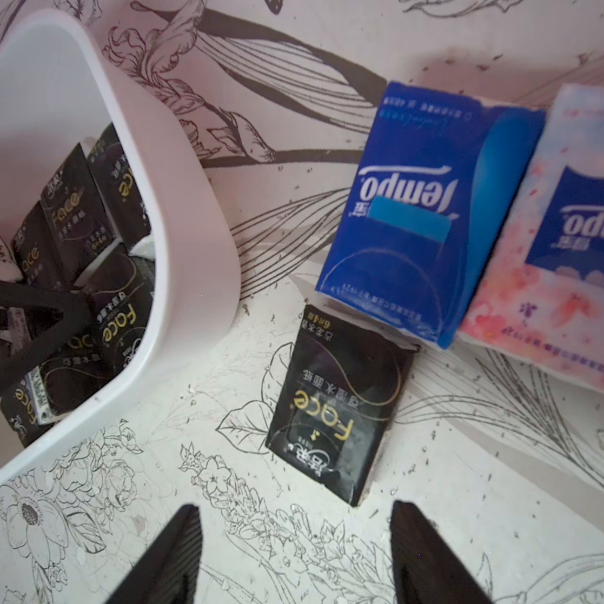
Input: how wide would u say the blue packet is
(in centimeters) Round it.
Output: Approximately 5 cm.
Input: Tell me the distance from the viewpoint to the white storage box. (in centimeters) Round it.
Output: Approximately 20 cm.
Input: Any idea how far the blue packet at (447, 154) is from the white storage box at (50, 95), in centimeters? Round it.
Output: Approximately 21 cm.
